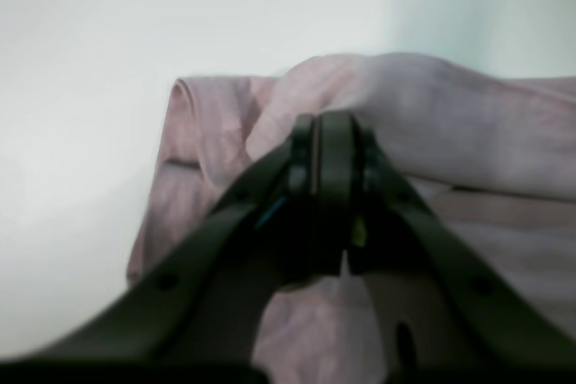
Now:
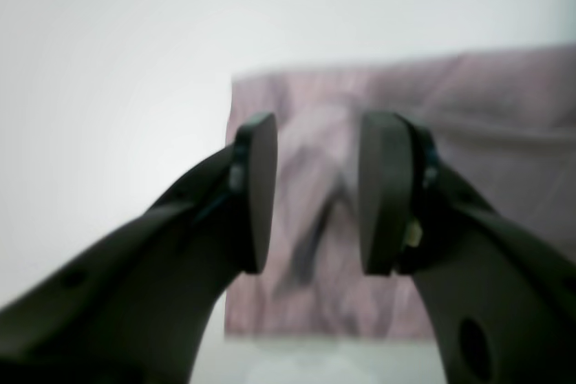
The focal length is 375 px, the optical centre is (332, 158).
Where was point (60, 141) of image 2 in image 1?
out of view
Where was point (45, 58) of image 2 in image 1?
out of view
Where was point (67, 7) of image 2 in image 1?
out of view
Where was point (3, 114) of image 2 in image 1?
out of view
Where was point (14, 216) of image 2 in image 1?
out of view
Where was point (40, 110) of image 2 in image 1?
out of view
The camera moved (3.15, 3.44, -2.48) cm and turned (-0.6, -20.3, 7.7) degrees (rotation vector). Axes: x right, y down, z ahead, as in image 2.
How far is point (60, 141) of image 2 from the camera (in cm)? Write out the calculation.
Same point in image 1: out of view, so can't triangulate
Depth: about 21.3 cm
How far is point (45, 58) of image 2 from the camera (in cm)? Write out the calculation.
Same point in image 1: out of view, so can't triangulate
Depth: about 20.6 cm
